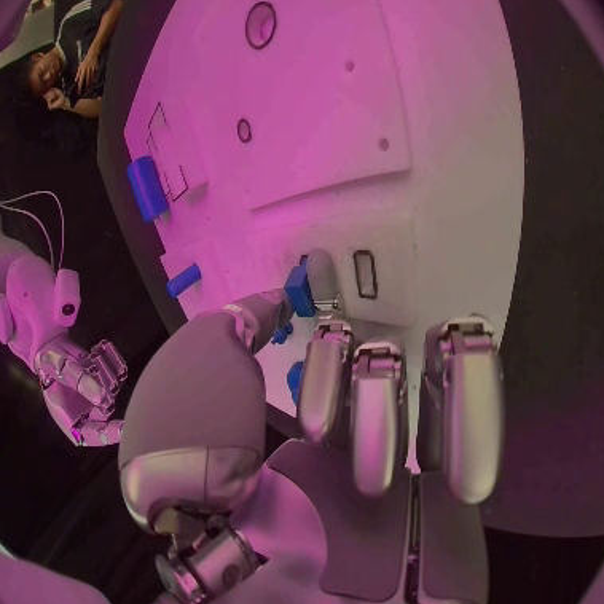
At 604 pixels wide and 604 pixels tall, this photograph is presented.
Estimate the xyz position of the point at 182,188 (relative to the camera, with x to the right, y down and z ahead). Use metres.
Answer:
(-0.100, -0.078, 0.159)

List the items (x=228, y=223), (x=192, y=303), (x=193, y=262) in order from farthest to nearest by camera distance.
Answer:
(x=192, y=303) → (x=193, y=262) → (x=228, y=223)

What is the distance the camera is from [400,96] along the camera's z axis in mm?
74

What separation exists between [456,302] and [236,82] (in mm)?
166

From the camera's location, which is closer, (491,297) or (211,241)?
(491,297)

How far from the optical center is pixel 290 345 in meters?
0.212

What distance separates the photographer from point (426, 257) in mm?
103

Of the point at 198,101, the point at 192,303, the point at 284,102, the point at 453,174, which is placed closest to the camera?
the point at 453,174

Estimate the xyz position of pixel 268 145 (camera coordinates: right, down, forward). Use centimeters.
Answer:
(-1.9, -7.5, 11.7)

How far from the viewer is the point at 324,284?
0.128 meters

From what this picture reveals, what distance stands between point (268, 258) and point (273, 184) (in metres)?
0.050

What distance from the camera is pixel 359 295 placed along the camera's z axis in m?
0.131

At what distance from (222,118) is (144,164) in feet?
0.463

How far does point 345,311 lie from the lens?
0.143 meters

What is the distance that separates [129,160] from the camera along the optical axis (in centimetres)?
25.8

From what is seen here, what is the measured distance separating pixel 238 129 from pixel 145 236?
34.8 centimetres

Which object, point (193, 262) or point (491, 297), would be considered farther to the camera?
point (193, 262)

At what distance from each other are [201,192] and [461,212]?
20.0 cm

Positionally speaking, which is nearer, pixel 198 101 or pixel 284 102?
pixel 284 102

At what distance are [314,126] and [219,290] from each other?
0.178 metres

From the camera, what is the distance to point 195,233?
0.220m

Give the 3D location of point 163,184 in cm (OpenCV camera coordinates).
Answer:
(-15.6, -11.0, 20.4)

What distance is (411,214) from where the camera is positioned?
0.319ft
